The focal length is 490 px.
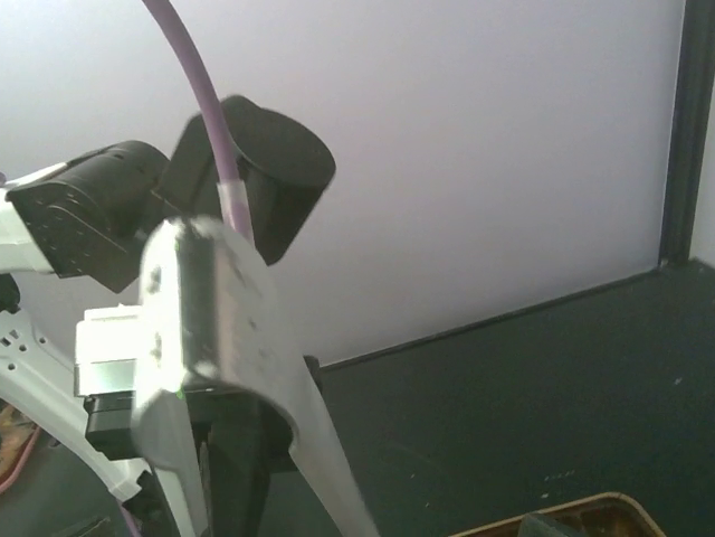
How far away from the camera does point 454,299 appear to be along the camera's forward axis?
0.803 metres

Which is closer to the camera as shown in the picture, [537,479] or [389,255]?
[537,479]

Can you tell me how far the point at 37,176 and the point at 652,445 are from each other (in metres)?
0.609

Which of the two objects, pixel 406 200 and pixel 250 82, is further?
pixel 406 200

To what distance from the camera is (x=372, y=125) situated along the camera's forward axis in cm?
65.3

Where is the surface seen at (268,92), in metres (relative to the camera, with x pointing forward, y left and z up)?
(0.605, 0.113, 0.223)

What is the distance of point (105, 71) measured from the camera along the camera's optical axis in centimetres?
55.0

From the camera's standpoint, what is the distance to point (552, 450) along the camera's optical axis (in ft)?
1.779

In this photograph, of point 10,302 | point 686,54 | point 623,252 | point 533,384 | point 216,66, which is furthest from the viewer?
point 623,252

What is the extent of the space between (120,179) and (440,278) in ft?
1.940

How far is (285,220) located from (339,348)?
1.954ft

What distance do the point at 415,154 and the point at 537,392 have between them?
1.136 ft

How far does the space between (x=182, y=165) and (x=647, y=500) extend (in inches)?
20.14

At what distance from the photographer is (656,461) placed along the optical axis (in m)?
0.512

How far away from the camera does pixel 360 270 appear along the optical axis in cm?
74.5

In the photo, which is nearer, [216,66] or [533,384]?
[216,66]

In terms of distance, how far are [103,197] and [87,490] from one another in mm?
537

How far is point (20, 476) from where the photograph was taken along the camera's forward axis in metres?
0.640

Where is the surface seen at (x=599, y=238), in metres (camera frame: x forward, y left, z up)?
(0.810, -0.382, 0.047)

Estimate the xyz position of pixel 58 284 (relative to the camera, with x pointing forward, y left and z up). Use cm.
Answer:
(65.0, 42.7, -2.3)

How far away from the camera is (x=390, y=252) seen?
2.434 ft

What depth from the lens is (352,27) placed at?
0.594 meters

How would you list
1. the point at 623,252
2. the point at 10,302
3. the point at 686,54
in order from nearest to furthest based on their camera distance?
the point at 10,302
the point at 686,54
the point at 623,252
